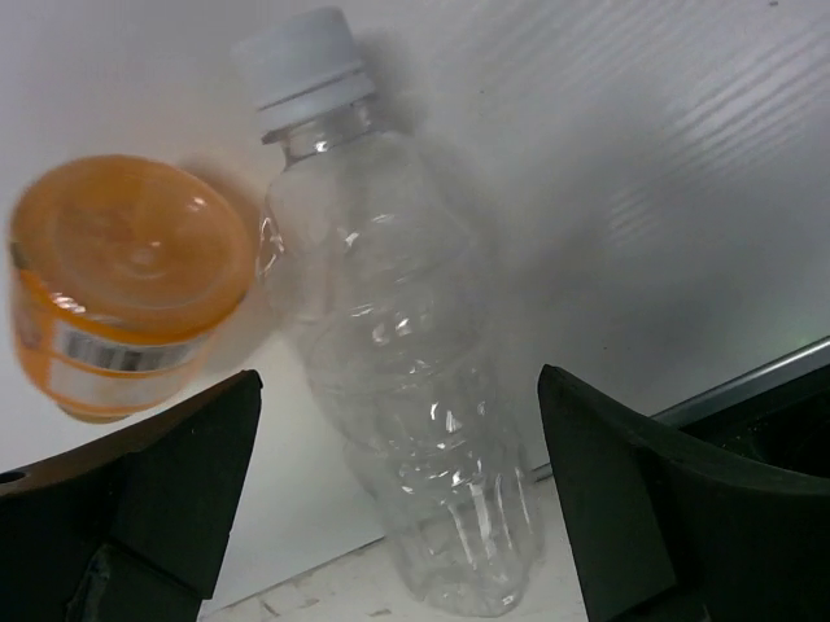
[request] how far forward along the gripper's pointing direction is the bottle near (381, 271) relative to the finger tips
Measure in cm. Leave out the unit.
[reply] 5.3
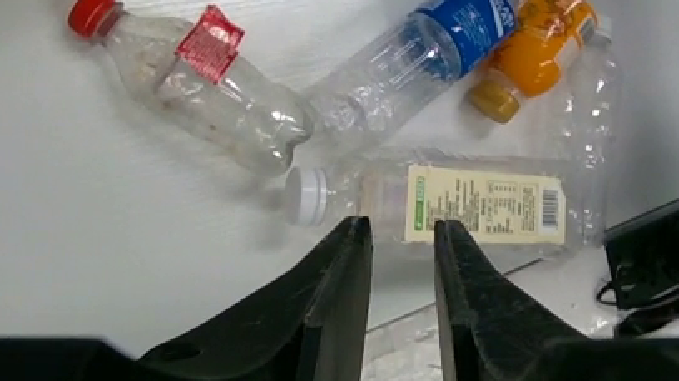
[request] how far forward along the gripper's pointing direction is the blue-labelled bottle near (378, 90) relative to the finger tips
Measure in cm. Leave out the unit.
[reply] 26.2
